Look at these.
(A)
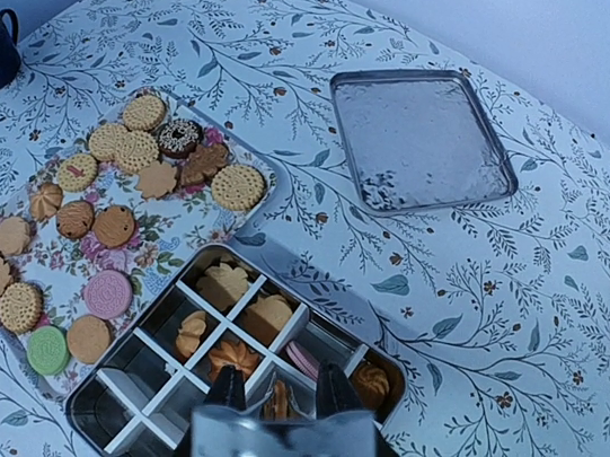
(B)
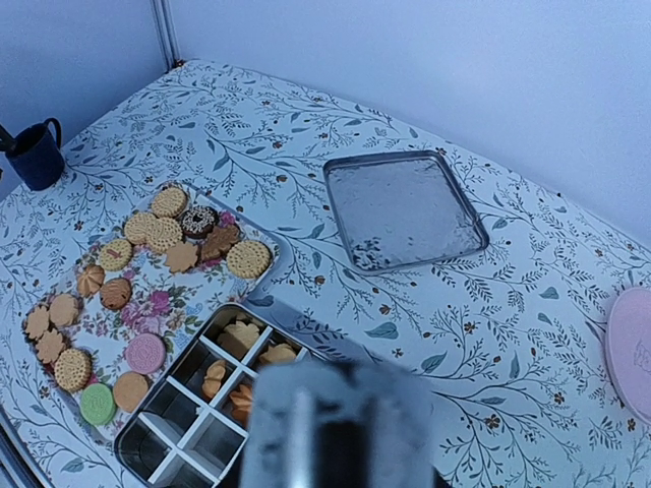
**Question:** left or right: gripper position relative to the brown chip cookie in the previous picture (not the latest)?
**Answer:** right

